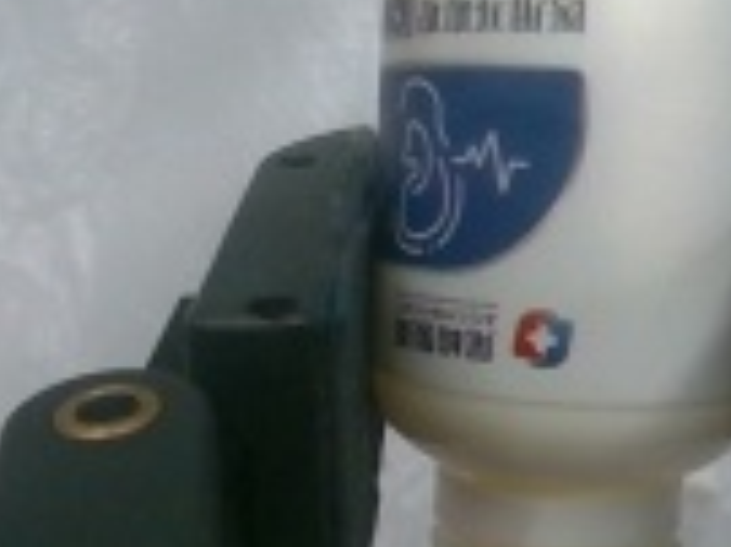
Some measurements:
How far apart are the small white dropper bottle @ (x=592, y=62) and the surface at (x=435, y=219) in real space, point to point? about 1.7 cm
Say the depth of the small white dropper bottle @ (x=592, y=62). about 8.6 cm
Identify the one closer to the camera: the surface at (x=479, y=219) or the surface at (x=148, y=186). the surface at (x=479, y=219)
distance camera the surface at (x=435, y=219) about 9.2 cm
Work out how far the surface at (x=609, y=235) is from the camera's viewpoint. about 8.7 cm
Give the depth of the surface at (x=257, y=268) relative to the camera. about 8.5 cm
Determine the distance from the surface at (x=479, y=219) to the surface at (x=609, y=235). about 1.0 cm
